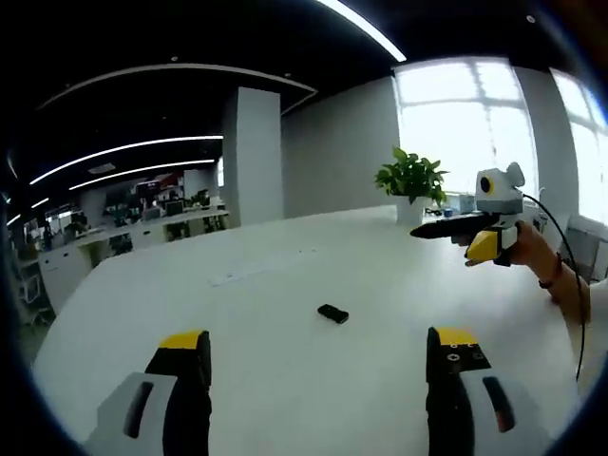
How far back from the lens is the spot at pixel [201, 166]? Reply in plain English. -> The spot at pixel [201, 166] sits 480.5 cm from the camera.
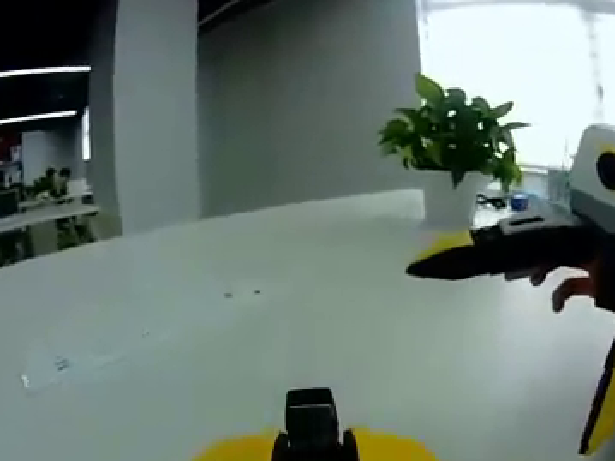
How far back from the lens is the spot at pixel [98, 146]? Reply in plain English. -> The spot at pixel [98, 146] sits 242.9 cm from the camera.
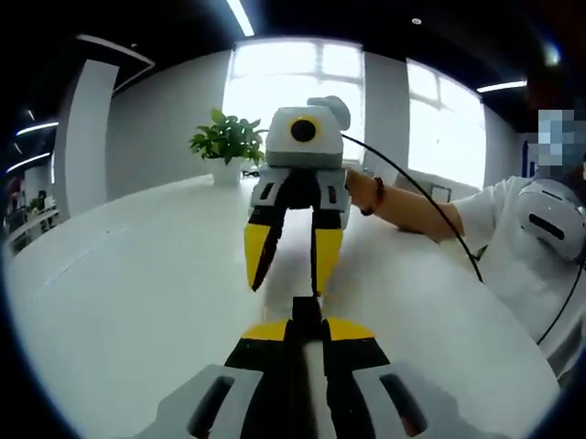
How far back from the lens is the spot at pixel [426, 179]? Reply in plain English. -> The spot at pixel [426, 179] sits 195.8 cm from the camera.
